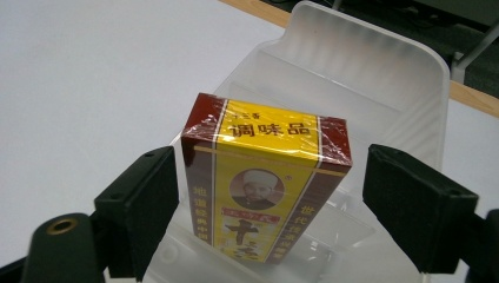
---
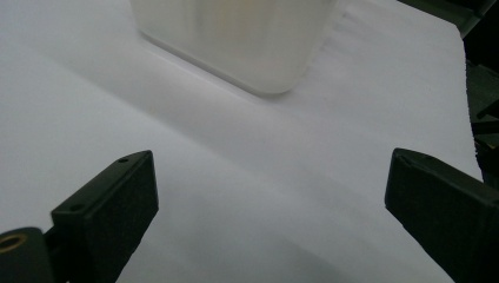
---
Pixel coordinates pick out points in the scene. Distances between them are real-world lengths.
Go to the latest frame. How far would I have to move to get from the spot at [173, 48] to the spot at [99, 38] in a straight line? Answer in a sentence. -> The segment joining the spot at [173, 48] and the spot at [99, 38] has a length of 5.4 cm.
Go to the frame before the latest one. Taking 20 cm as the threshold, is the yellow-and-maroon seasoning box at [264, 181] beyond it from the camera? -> no
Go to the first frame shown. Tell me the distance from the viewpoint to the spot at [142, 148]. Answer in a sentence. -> In camera coordinates, the spot at [142, 148] has a depth of 22.8 cm.
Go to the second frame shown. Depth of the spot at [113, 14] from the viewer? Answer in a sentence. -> From the lens, the spot at [113, 14] is about 20.8 cm away.
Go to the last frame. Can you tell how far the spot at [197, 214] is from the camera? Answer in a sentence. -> The distance between the lens and the spot at [197, 214] is 12.6 cm.
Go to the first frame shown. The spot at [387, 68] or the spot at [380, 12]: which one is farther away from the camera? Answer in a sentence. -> When the spot at [387, 68] and the spot at [380, 12] are compared by camera distance, the farther is the spot at [380, 12].
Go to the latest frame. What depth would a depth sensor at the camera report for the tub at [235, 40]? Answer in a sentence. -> The photo places the tub at [235, 40] at a depth of 15.5 cm.
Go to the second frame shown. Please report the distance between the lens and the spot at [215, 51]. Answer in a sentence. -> The depth of the spot at [215, 51] is 16.9 cm.
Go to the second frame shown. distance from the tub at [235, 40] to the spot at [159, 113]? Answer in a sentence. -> The direct distance between the tub at [235, 40] and the spot at [159, 113] works out to 6.5 cm.
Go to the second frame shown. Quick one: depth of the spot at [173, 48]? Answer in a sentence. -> The spot at [173, 48] has a depth from the camera of 19.5 cm.
